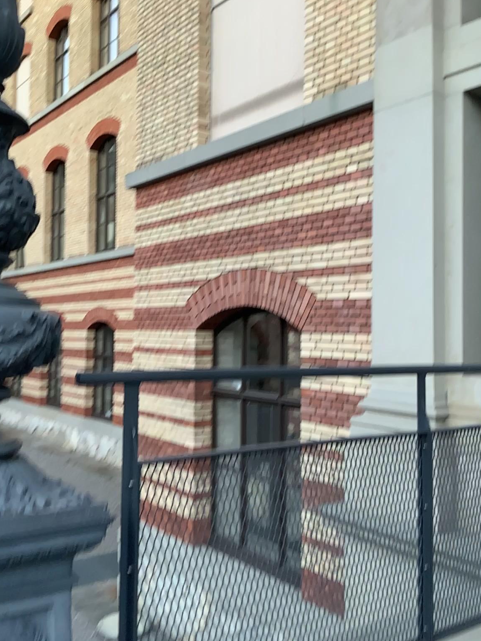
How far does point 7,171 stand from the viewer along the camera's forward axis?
1.31m

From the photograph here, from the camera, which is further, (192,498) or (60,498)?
(192,498)

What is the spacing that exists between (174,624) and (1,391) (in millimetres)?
750

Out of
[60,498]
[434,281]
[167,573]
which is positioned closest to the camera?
[60,498]

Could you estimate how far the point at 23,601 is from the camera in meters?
1.24

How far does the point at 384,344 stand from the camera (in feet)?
15.9

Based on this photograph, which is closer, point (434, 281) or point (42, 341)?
point (42, 341)

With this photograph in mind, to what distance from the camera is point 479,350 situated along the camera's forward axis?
15.7 feet

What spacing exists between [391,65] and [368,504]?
3.76 meters

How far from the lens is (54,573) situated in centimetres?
127

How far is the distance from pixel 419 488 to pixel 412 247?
2.80 m

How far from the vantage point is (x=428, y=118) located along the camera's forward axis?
4700 mm

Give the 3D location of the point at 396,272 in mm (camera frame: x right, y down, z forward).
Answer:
(1120, -346, 4798)

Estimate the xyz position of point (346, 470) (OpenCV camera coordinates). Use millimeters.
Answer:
(316, 444, 2011)

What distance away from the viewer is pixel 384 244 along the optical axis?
4.87 metres

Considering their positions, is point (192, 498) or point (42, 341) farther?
point (192, 498)

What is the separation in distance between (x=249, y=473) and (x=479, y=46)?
3897 mm

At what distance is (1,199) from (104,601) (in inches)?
38.4

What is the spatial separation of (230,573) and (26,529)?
71cm

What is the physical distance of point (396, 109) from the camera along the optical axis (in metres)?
4.80

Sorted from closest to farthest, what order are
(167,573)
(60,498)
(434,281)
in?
(60,498)
(167,573)
(434,281)

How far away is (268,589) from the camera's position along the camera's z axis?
1824 mm

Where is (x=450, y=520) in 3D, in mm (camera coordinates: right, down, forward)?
(727, 691, 2360)
